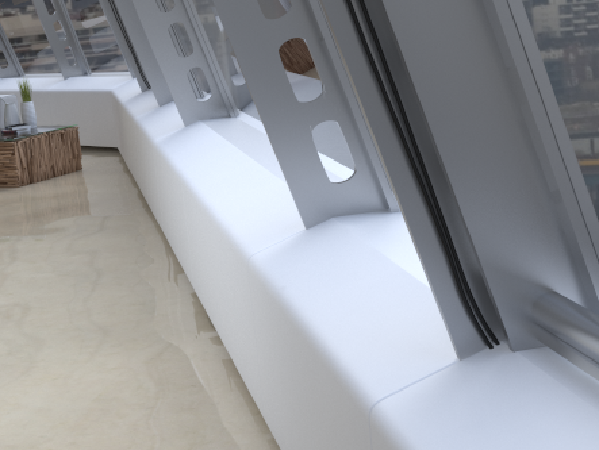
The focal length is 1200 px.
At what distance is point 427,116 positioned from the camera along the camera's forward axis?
238 centimetres

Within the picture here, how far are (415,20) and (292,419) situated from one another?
62.2 inches

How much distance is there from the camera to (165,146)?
7.01 metres

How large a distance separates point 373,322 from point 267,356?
3.13ft

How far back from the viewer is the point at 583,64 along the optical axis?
2.10 meters

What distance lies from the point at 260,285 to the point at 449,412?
1.52 metres

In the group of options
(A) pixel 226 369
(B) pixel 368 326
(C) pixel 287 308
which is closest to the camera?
(B) pixel 368 326

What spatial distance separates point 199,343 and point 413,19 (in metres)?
3.17

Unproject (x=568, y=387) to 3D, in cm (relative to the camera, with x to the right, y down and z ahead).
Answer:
(51, 31, 228)

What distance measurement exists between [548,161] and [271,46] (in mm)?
1687

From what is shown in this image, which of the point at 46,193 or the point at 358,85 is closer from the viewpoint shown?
the point at 358,85

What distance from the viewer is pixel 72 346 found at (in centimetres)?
544

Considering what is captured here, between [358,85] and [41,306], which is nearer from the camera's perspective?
[358,85]

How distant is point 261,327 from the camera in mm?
3923

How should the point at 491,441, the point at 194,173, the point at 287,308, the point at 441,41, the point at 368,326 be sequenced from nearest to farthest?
the point at 491,441, the point at 441,41, the point at 368,326, the point at 287,308, the point at 194,173

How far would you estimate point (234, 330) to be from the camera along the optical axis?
15.2 feet

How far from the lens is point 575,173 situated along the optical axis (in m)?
2.36

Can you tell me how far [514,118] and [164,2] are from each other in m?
6.49

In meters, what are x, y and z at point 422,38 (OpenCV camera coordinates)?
(0.24, -0.37, 2.35)

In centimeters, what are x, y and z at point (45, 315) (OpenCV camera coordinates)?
(-128, 46, 602)

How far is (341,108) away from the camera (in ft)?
13.1

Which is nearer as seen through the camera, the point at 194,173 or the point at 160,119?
the point at 194,173

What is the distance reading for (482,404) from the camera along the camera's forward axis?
235 cm
